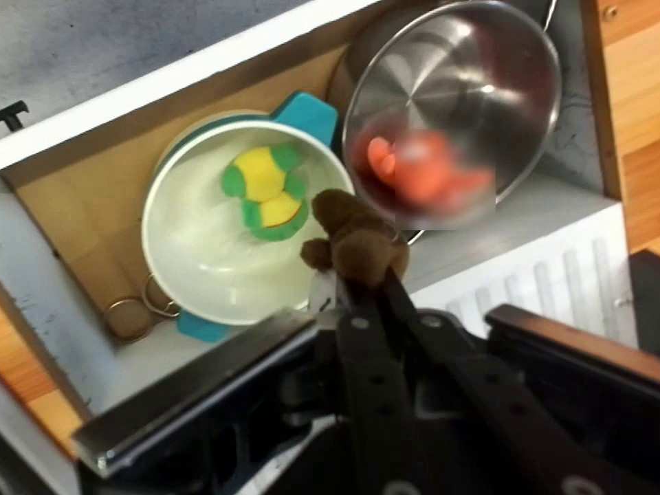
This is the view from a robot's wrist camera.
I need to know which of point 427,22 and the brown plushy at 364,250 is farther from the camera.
Point 427,22.
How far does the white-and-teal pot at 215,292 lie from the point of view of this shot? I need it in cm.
30.2 cm.
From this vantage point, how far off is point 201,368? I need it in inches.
4.1 in.
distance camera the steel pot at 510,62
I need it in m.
0.302 m.
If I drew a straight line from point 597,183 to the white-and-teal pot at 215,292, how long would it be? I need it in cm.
23.4 cm.
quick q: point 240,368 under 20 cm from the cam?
Yes.
